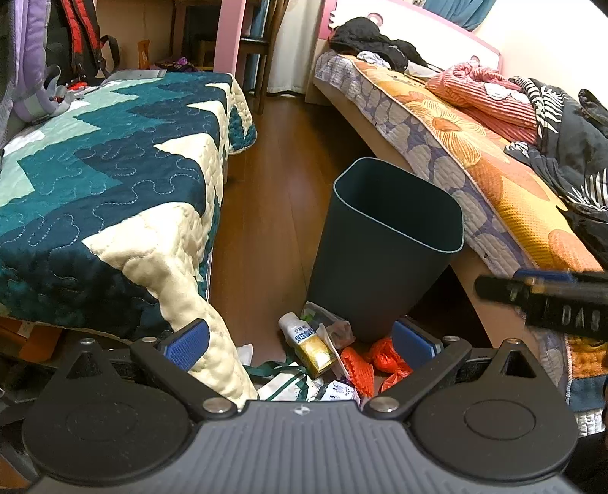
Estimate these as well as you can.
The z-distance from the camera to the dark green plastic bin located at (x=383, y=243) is 384 mm.
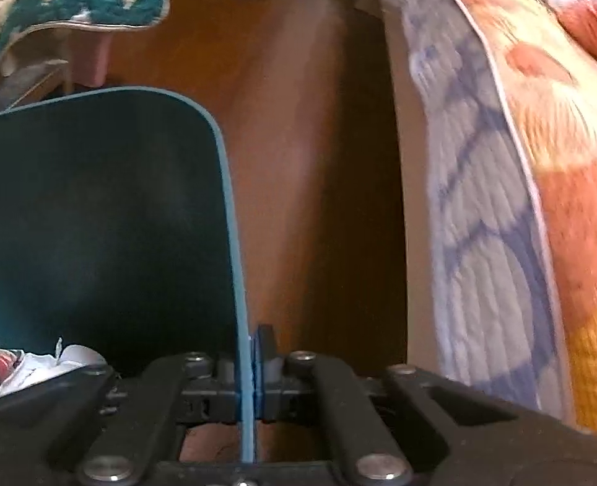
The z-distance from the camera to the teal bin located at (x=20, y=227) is 219 mm.
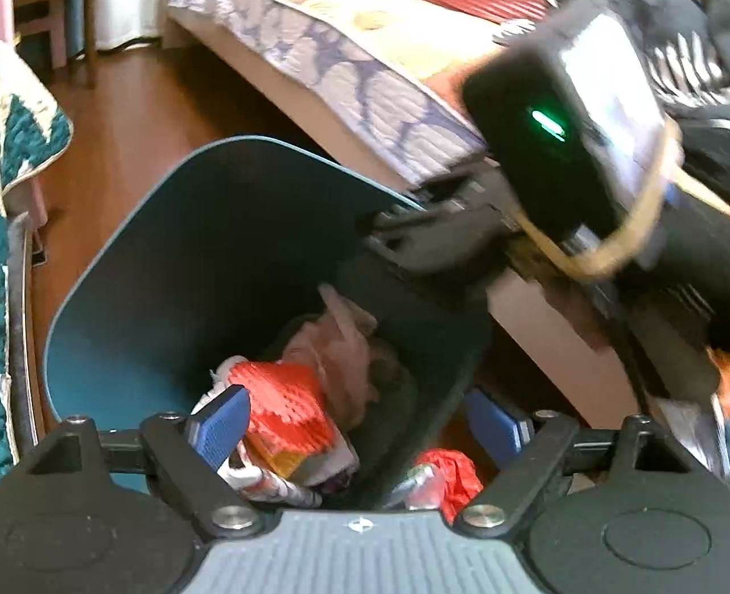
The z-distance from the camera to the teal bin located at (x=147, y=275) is 277 mm.
